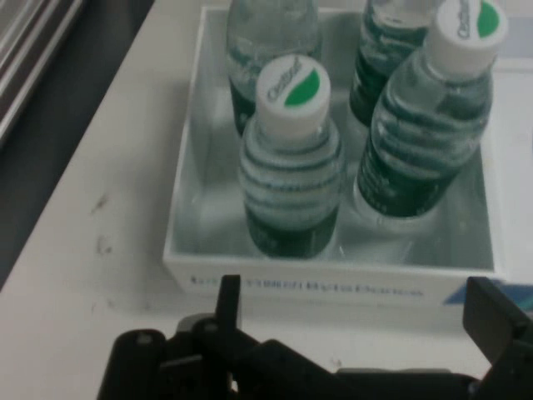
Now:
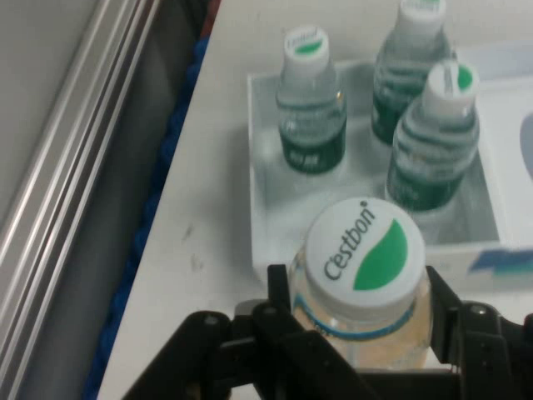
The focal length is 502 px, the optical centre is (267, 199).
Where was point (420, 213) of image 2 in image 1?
[394, 219]
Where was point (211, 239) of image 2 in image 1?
[127, 216]
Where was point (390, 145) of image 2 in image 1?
[368, 124]
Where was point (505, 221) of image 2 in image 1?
[505, 242]
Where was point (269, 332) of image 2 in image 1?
on the gripper
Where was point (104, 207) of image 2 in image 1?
[30, 164]
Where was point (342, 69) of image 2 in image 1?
[323, 19]
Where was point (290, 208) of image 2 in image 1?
[233, 191]
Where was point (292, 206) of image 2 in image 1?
[237, 188]
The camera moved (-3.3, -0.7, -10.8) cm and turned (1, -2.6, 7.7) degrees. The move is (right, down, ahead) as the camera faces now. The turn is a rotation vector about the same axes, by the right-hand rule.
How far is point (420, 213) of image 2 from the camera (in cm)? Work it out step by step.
Same point in image 1: (394, 219)
Lens distortion: small
Corrected for the turn = (394, 219) rotated by (-1, 2.6, -7.7) degrees = (421, 209)
Parallax in y = 209 − 213 = -4 px, too small to triangulate
Depth ≈ 45.4 cm
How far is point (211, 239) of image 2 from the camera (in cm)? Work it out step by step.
Same point in image 1: (127, 216)
Lens distortion: small
Corrected for the turn = (127, 216) rotated by (-1, 2.6, -7.7) degrees = (155, 241)
Parallax in x = 155 − 211 = -56 px
Pixels from centre = 155 − 267 = -112 px
Depth = (focal length × move right − pixels from centre × move ahead) / parallax = (502 × (-3.3) − (-112) × (-10.8)) / (-56) = (-1656.6 − 1209.6) / (-56) = -2866.2 / (-56) = 51.2 cm
